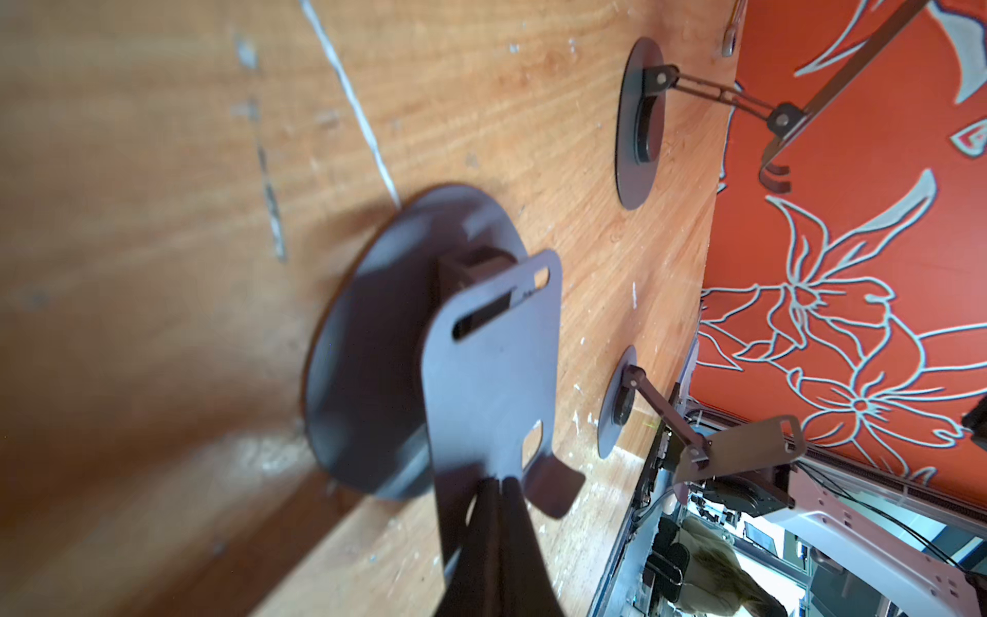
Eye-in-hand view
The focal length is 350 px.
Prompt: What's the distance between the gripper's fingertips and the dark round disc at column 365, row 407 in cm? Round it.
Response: 4 cm

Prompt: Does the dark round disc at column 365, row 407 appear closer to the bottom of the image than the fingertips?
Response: no

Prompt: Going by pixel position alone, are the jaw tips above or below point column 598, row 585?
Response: above

